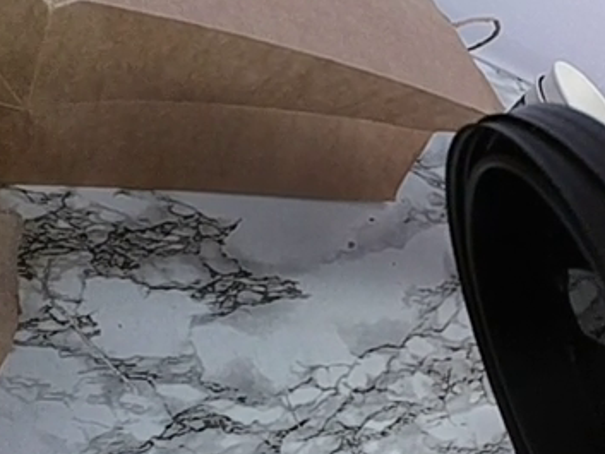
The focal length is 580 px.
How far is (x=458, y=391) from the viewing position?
0.348 m

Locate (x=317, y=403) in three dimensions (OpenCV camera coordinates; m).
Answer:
(0.007, 0.092, 0.294)

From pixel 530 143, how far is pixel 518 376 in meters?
0.064

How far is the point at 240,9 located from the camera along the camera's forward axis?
242mm

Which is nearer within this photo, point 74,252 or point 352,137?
point 74,252

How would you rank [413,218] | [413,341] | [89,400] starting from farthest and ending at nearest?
[413,218]
[413,341]
[89,400]

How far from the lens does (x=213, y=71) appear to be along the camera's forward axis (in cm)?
25.1

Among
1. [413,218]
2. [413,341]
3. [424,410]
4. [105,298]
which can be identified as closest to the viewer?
[105,298]

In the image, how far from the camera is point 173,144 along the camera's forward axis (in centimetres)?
29.6

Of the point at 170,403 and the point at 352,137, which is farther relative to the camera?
the point at 352,137

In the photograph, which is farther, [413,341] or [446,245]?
[446,245]

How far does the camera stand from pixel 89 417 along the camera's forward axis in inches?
9.23

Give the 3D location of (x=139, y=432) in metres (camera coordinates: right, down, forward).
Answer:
(-0.075, 0.089, 0.241)

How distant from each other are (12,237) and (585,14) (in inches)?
26.06

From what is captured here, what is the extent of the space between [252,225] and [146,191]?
0.065 m

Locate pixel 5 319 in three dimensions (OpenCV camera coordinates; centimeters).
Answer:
(-11.2, 3.1, 19.7)

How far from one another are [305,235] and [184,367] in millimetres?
120

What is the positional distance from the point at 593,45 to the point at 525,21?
0.123 meters

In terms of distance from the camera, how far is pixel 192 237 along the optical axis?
0.313 m

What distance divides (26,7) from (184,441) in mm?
192

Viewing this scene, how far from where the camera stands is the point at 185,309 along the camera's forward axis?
0.287m

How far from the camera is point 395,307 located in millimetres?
360

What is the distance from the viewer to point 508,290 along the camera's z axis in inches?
4.80
